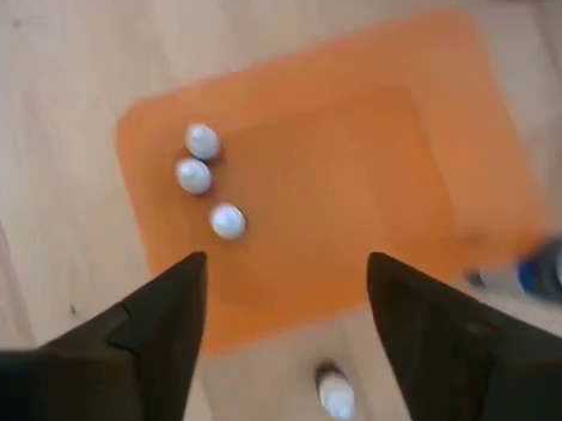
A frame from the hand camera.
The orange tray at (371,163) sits 16cm from the gripper's fingertips.
